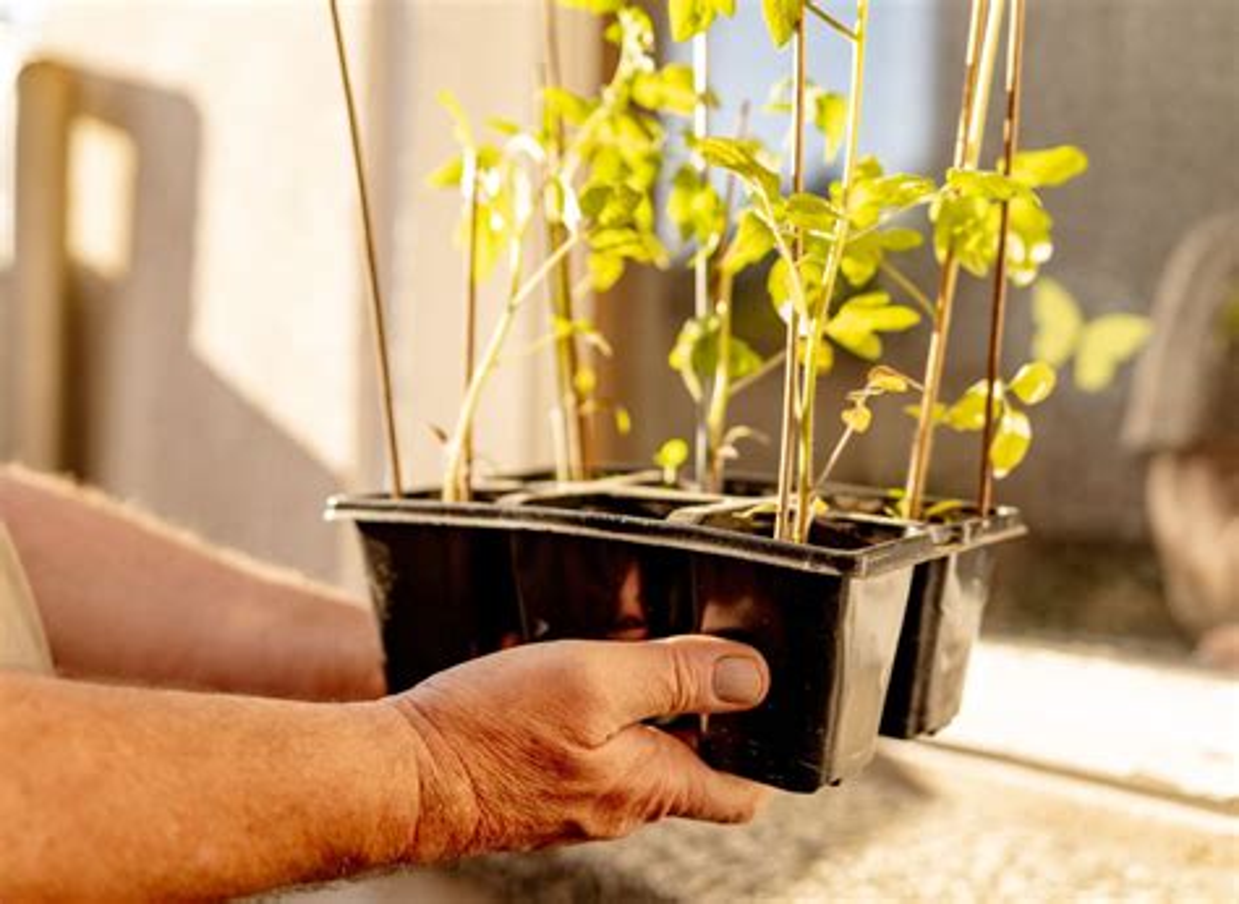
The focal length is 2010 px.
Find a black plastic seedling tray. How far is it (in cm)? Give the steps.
Location: (657, 597)
Edges: (328, 513), (892, 654)
Size in pixels = √((892 - 328)² + (654 - 513)²) = 581 px
Real size ≈ 21.5 cm
Distance = focal length · real size / size in pixels = 2010 · 21.5 / 581 = 74.4 cm
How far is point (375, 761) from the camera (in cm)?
70.1
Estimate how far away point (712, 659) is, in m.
0.71
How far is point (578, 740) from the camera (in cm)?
71.2
